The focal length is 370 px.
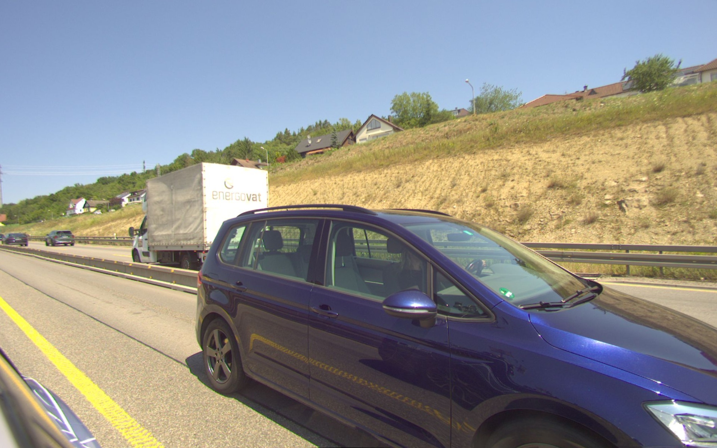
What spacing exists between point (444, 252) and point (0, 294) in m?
11.1

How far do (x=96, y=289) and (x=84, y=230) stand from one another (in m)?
69.4

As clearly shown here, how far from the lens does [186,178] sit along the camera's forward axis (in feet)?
37.4

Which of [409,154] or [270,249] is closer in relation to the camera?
[270,249]

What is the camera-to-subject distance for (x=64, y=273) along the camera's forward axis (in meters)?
13.8

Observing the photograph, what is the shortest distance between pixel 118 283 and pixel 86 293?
1.54 metres

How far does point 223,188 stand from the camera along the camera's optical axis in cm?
1031

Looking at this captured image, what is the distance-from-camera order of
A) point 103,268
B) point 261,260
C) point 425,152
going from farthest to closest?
point 425,152 → point 103,268 → point 261,260

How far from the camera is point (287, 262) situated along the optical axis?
4771 mm

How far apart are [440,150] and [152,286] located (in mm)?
22240

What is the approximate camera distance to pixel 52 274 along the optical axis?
13.3 m

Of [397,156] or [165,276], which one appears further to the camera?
[397,156]

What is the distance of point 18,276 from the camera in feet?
43.1

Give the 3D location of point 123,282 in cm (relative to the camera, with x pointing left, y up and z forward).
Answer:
(678, -171, 1099)

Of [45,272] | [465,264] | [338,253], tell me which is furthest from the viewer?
[45,272]

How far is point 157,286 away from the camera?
9.96 m

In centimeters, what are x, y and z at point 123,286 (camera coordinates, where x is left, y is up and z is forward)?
(617, -168, 1000)

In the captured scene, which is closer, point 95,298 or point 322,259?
point 322,259

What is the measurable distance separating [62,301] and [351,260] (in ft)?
24.6

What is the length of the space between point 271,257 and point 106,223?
69.2m

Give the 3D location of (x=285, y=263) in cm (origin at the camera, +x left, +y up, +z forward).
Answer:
(86, -51, 478)

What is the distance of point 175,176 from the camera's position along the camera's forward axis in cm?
1190

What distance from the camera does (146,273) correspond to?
34.5 ft
